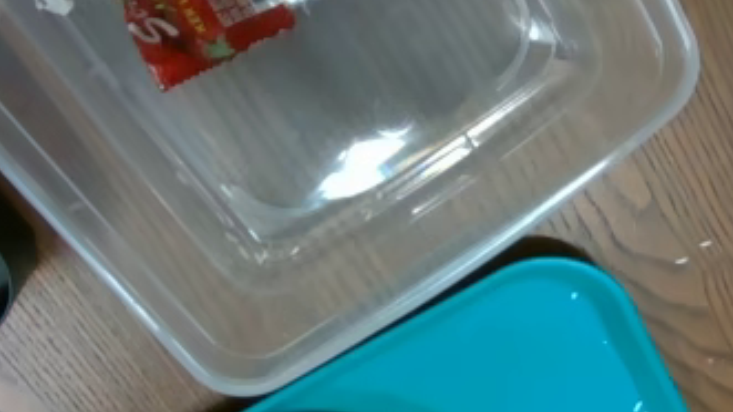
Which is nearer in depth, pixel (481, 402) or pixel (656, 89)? pixel (656, 89)
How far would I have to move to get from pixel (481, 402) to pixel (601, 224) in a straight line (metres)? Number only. 0.105
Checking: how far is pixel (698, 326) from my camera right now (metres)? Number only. 0.345
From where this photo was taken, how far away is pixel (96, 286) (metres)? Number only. 0.331
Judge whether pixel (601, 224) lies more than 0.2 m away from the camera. Yes
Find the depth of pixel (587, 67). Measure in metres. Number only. 0.307
